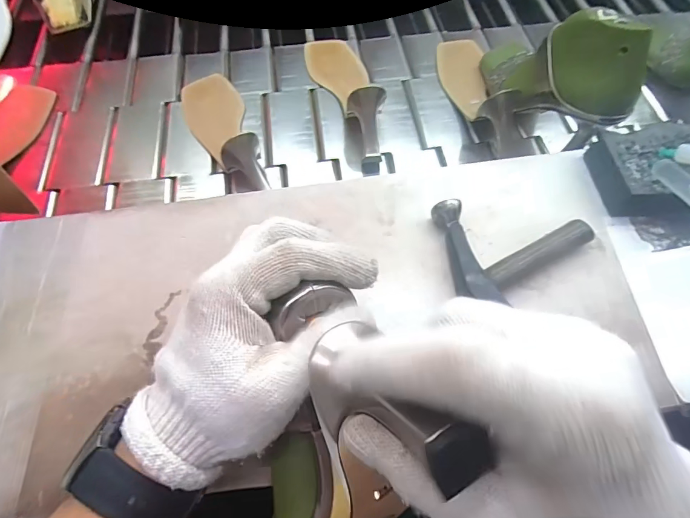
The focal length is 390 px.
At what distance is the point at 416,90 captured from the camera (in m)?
0.524

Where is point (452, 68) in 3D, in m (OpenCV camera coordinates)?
(0.150, -0.265, 0.541)

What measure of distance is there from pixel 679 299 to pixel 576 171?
0.483 ft

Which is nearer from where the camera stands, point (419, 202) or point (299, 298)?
point (299, 298)

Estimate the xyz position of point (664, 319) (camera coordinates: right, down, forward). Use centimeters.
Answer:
(26.5, 5.0, 32.1)

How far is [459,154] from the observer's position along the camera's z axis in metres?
0.487

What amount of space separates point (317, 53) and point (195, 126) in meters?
0.204

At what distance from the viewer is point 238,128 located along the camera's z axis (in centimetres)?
48.9

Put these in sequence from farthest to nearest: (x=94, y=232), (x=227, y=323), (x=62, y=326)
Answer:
(x=94, y=232), (x=62, y=326), (x=227, y=323)

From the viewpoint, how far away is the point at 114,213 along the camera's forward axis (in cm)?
36.9

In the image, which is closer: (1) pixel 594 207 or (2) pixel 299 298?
(2) pixel 299 298

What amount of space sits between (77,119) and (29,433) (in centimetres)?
38.9

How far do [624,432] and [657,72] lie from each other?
0.622 metres

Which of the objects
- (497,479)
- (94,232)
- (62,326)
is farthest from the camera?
(94,232)

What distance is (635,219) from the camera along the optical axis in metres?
0.367

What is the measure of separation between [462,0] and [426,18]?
0.232ft

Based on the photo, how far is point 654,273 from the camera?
0.339 meters

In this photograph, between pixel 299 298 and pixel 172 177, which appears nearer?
pixel 299 298

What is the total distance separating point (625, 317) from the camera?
1.064 feet

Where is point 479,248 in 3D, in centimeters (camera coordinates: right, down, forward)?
(12.4, -1.0, 35.6)

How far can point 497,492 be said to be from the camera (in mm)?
134

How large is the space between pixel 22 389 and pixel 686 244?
0.570 meters

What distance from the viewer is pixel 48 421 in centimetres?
28.3
